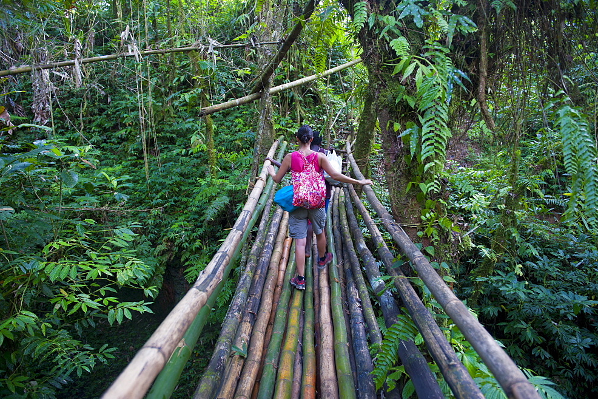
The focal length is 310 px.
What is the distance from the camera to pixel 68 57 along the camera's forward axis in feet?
12.9

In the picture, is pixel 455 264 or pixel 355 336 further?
pixel 455 264

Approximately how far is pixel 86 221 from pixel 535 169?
202 inches

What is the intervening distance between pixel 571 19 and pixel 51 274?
3.41 m

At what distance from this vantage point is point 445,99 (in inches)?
71.2

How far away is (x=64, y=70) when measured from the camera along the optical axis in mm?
3365

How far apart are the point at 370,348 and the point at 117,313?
1773mm

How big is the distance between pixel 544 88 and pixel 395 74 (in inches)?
32.6

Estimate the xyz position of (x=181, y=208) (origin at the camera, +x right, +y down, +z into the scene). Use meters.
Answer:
(-2.18, 0.16, 5.72)

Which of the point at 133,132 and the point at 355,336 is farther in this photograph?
the point at 133,132

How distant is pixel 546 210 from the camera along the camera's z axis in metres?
3.52

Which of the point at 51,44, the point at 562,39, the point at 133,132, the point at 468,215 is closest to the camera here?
the point at 562,39

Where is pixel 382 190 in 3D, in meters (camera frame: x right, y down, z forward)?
(1.33, -0.14, 4.89)

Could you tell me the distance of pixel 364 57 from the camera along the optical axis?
2.32 meters

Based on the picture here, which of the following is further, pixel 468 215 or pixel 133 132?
pixel 133 132

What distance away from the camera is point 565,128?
1.24 m

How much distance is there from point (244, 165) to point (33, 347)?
408 cm

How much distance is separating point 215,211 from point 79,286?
101 inches

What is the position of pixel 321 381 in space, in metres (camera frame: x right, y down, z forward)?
(0.13, 1.03, 1.74)

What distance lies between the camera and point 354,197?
3.64m

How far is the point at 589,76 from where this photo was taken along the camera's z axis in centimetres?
161

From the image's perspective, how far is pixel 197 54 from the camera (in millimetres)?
5073

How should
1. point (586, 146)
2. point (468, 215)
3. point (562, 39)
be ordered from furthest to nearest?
point (468, 215), point (562, 39), point (586, 146)
